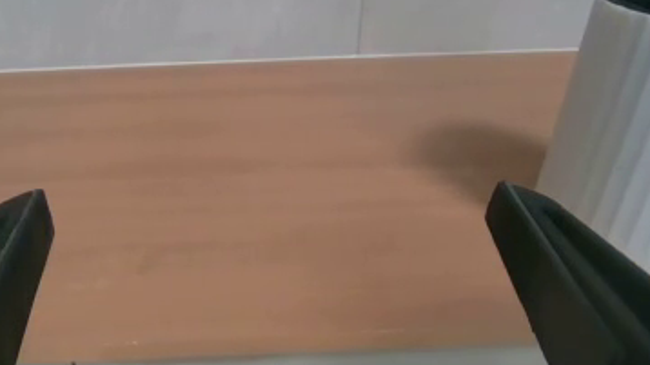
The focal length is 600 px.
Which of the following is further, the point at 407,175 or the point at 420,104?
the point at 420,104

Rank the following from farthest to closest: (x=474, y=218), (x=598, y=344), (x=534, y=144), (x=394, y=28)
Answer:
(x=394, y=28) → (x=534, y=144) → (x=474, y=218) → (x=598, y=344)

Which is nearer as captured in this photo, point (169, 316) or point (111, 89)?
point (169, 316)

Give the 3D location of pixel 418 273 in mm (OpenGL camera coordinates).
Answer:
(66, -67, -443)

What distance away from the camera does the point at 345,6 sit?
869 millimetres

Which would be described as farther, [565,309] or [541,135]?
[541,135]

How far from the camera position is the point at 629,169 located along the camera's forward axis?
1.374 feet

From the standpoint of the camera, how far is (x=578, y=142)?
443 mm

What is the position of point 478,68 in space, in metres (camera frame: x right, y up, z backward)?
(0.209, 0.159, -0.885)

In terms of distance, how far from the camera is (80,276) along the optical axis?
1.341 ft

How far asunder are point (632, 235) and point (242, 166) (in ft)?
1.077

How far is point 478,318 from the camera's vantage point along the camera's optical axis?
40.4 cm

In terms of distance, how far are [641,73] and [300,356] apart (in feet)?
0.909

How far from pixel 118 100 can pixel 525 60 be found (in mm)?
587

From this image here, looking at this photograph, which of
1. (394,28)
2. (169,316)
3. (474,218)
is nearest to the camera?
(169,316)

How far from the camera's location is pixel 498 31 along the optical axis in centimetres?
93.7

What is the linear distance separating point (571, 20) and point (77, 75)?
0.727 metres

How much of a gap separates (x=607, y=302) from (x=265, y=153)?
0.522 metres

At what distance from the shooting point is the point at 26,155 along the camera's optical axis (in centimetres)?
57.3

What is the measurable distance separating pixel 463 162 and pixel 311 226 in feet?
0.648

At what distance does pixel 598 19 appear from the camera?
0.420 m

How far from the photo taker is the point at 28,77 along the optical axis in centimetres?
78.4

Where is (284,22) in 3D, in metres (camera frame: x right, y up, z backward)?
(-0.063, 0.227, -0.860)
